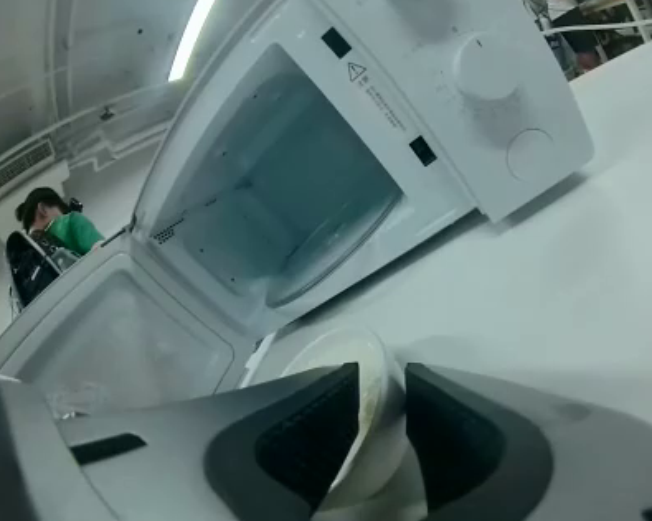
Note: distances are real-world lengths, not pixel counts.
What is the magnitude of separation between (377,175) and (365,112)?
0.886 feet

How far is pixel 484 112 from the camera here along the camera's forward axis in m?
0.113

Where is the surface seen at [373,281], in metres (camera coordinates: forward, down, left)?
(0.266, 0.023, -0.052)

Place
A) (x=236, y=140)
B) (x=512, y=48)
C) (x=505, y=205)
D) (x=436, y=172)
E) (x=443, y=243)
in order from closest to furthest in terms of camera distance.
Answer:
(x=512, y=48)
(x=505, y=205)
(x=436, y=172)
(x=443, y=243)
(x=236, y=140)

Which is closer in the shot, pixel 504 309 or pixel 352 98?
pixel 504 309

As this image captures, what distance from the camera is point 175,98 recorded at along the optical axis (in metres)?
2.867

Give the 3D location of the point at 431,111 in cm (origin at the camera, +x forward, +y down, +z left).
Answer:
(12.4, -9.0, -6.0)

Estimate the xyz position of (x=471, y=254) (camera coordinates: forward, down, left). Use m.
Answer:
(0.175, -0.004, -0.114)

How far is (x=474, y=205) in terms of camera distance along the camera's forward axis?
6.89 inches

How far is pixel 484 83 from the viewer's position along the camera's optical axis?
94 mm

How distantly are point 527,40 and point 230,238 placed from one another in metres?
0.445

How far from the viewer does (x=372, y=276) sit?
0.898 feet

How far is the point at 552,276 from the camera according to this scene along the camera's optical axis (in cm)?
10.7

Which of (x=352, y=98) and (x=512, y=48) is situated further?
(x=352, y=98)

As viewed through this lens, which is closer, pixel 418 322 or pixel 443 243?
pixel 418 322

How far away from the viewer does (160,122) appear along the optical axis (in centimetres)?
278.7

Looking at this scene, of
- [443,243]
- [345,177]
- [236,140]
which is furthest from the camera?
[345,177]

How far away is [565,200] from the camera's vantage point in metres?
0.125

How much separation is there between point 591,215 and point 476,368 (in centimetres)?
12.5

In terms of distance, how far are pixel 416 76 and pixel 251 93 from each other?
15.8 cm

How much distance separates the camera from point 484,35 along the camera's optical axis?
0.263 feet

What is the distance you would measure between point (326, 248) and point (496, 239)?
211 millimetres

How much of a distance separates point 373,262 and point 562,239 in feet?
0.518
